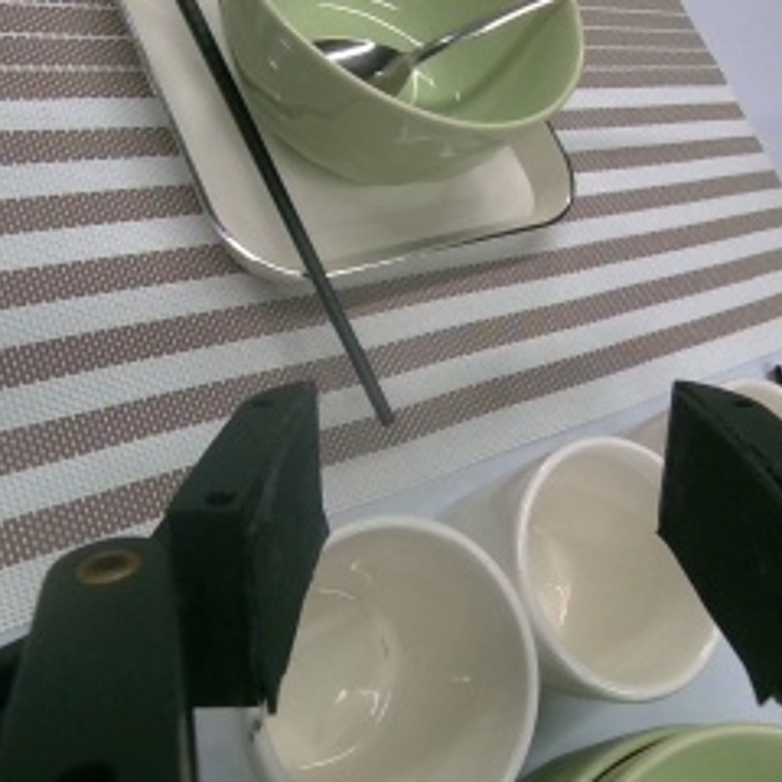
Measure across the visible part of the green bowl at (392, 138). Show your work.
Real size: about 10.2 cm
Edge pixels: (246, 92), (568, 92)
Size in pixels = 568 - 246 = 322 px
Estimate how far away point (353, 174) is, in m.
0.233
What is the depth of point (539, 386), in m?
0.266
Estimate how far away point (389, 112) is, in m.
0.192
